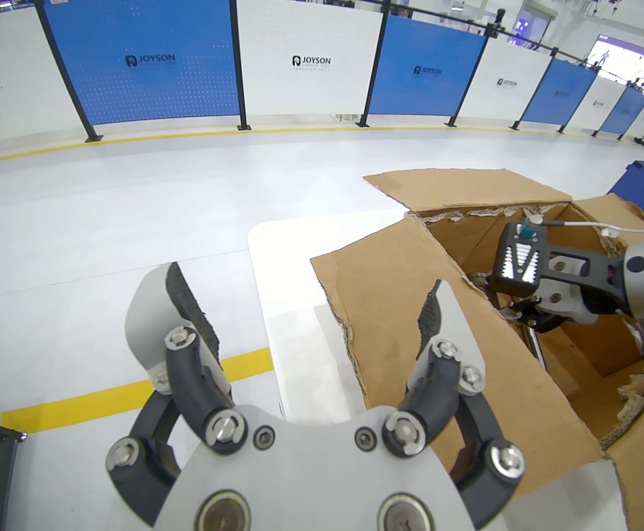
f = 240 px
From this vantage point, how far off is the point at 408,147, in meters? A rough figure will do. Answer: 2.62 meters
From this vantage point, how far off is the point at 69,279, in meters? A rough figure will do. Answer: 1.11 meters
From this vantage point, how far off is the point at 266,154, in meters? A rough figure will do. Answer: 2.13 meters
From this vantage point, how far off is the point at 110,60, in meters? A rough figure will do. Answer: 1.77 meters
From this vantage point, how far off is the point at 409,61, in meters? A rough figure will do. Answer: 2.59 meters
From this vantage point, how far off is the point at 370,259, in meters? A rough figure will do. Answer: 0.24 meters
